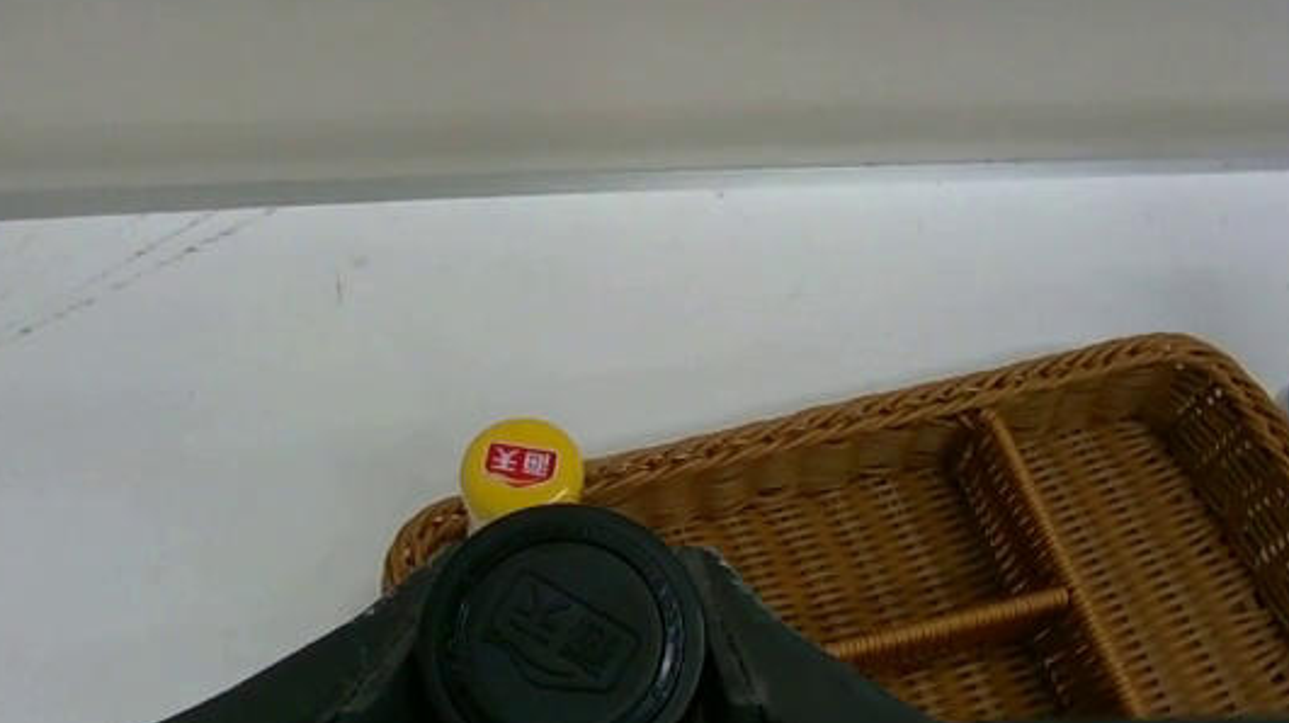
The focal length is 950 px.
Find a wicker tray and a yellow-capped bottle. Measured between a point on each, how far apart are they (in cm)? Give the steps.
Wicker tray: at (1093, 532), depth ≈ 44.3 cm
Yellow-capped bottle: at (520, 462), depth ≈ 25.2 cm
Offset across the image ≈ 25.4 cm
Depth offset = 44.3 - 25.2 = 19.1 cm
Straight-line distance = √(offset across the image² + depth offset²) = √(25.4² + 19.1²) = 31.8 cm
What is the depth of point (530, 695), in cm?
10.2
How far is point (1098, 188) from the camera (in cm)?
55.8
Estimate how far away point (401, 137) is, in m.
0.574
